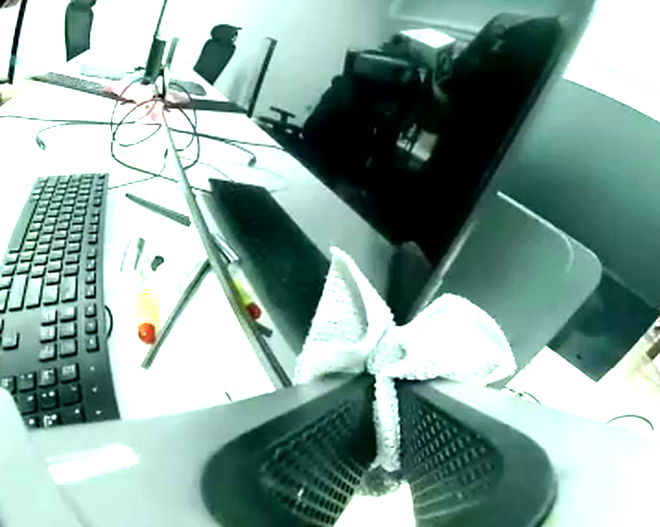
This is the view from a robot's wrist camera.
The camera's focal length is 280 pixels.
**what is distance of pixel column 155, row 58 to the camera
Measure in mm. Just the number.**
668

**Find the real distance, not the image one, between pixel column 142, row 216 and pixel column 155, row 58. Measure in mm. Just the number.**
623

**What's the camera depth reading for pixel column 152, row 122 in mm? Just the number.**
733

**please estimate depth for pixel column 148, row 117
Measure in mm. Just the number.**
766

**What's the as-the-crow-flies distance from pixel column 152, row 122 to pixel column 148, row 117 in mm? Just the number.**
68

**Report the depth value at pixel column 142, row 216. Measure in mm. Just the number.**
425

